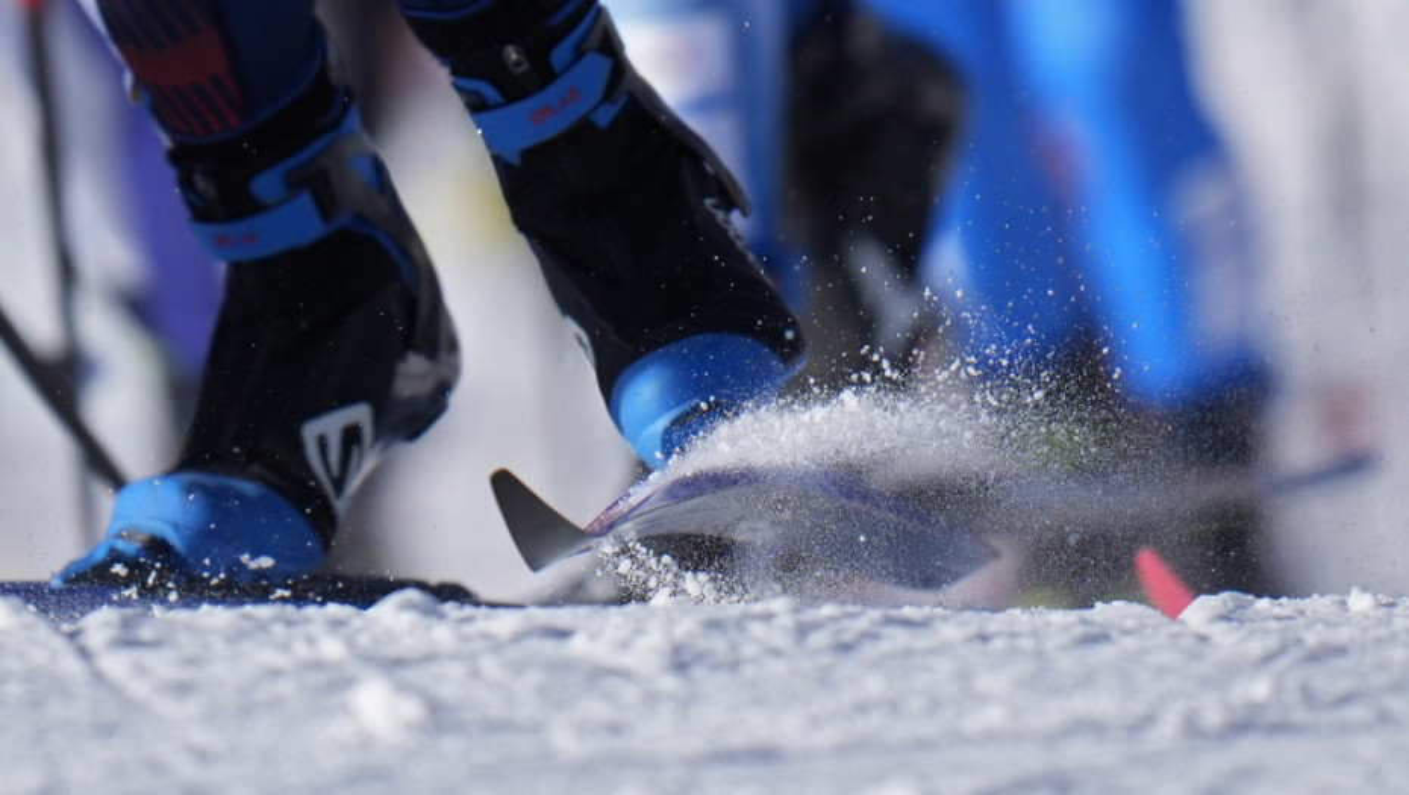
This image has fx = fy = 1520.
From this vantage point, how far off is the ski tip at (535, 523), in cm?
Roughly 76.3 centimetres from the viewpoint.
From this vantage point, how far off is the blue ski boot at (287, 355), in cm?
Roughly 78.4 centimetres from the viewpoint.
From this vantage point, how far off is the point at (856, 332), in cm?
Roughly 79.0 centimetres from the viewpoint.
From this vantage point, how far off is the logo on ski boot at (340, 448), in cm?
Roughly 78.7 centimetres from the viewpoint.
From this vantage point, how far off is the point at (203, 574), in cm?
Roughly 71.2 centimetres from the viewpoint.
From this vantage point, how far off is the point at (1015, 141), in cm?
Roughly 79.0 centimetres from the viewpoint.
